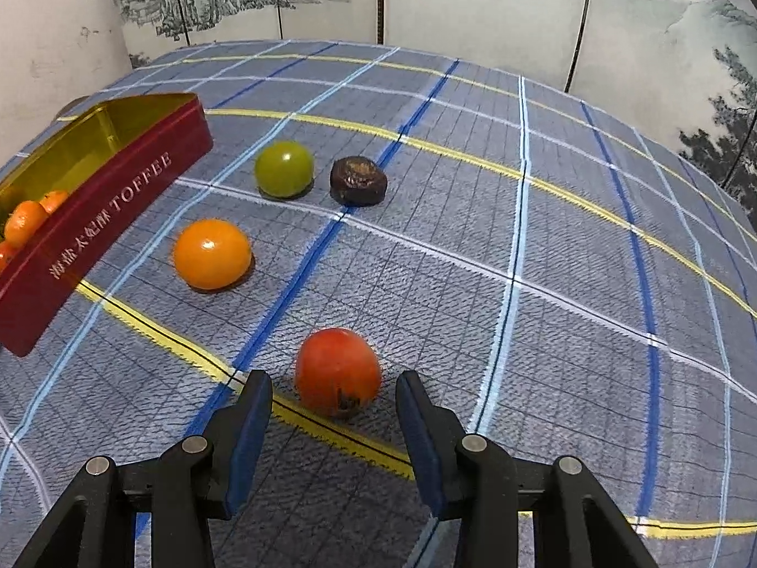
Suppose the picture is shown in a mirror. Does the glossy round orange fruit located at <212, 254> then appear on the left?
no
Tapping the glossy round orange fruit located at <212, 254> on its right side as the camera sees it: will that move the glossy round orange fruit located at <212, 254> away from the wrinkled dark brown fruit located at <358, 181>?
yes
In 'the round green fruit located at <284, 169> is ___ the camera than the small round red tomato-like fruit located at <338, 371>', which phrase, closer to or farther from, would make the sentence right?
farther from
